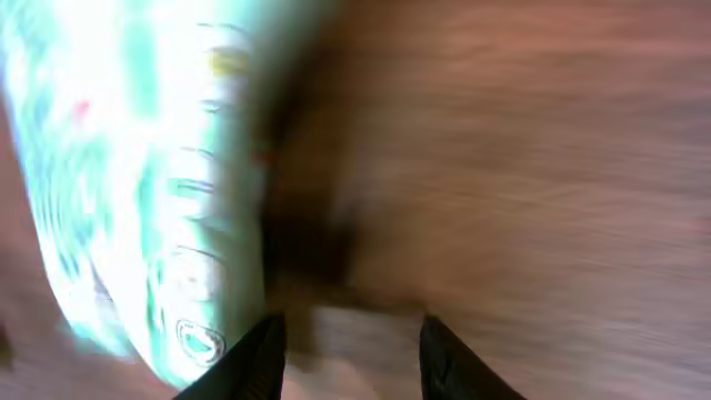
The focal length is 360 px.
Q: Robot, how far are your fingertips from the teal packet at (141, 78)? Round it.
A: roughly 9cm
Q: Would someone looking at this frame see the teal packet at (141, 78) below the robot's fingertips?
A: no
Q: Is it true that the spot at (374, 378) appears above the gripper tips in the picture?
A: no
